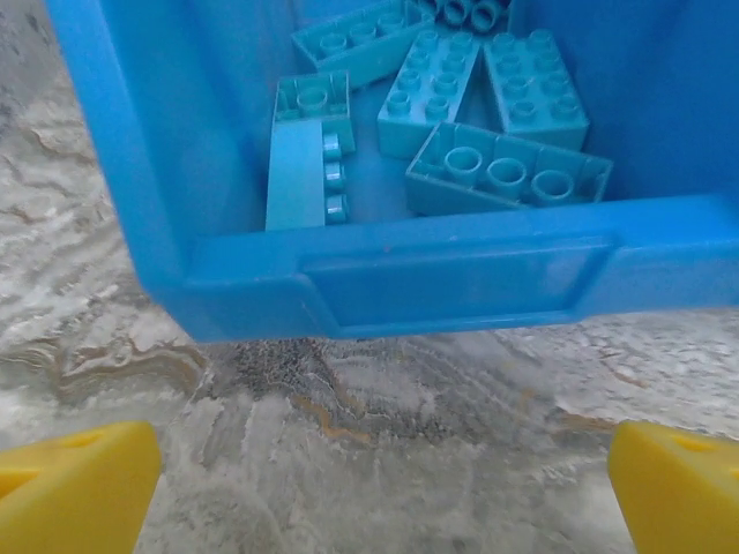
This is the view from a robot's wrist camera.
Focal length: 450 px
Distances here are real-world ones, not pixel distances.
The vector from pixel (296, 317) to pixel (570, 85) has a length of 5.7 inches.
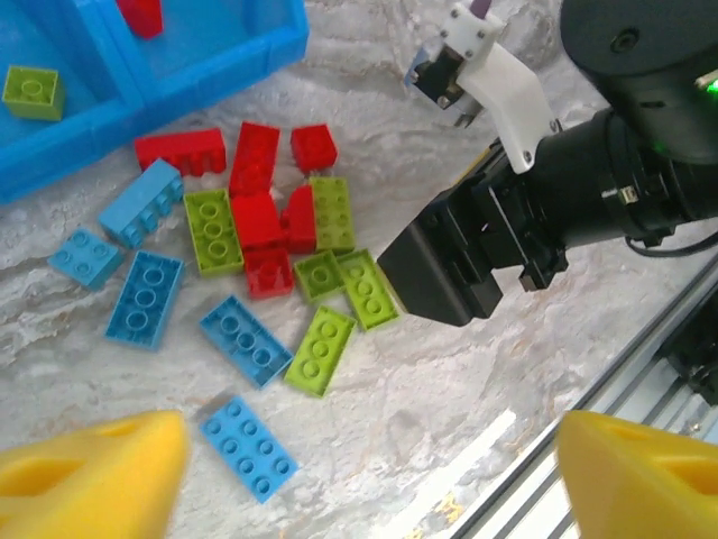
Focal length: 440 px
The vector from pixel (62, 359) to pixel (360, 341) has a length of 8.1 inches.
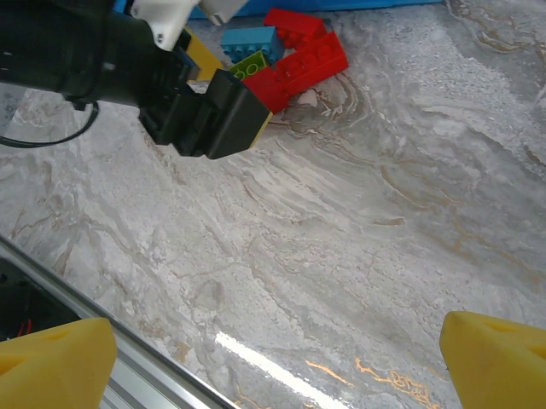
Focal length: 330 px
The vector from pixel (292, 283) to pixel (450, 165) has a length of 6.4 inches.
